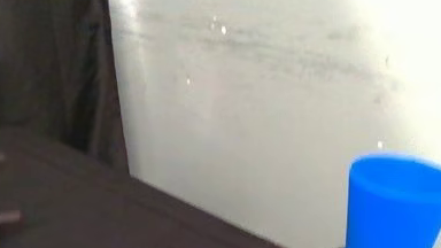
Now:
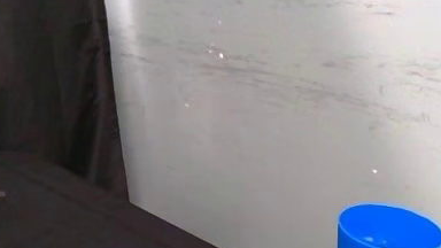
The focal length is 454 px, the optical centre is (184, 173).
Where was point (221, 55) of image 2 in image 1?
[223, 30]
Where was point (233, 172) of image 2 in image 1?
[236, 150]
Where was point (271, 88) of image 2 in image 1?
[275, 62]
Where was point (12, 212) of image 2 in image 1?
[12, 185]
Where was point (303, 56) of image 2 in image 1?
[308, 28]
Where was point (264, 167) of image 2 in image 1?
[267, 143]
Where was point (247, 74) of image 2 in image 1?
[250, 48]
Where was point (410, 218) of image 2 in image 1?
[422, 170]
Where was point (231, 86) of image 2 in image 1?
[234, 61]
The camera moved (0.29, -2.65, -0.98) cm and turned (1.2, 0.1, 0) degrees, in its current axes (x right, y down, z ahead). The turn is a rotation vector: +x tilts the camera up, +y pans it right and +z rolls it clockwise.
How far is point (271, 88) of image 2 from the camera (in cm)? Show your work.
Same point in image 1: (275, 62)
Lens distortion: small
Corrected for the turn = (275, 62) rotated by (-1.2, -0.1, 0) degrees = (274, 72)
Disparity in y = 72 - 88 = -16 px
Pixels from centre = 72 - 173 = -101 px
Depth = (focal length × move down - pixels from centre × move ahead) / disparity = (454 × (-2.65) - (-101) × (-0.98)) / (-16) = (-1203.1 - 98.98) / (-16) = -1302.08 / (-16) = 81.4 cm
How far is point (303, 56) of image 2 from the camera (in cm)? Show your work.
Same point in image 1: (308, 28)
Lens distortion: small
Corrected for the turn = (308, 28) rotated by (-1.2, -0.1, 0) degrees = (306, 38)
Disparity in y = 38 - 56 = -18 px
Pixels from centre = 38 - 173 = -135 px
Depth = (focal length × move down - pixels from centre × move ahead) / disparity = (454 × (-2.65) - (-135) × (-0.98)) / (-18) = (-1203.1 - 132.3) / (-18) = -1335.4 / (-18) = 74.2 cm
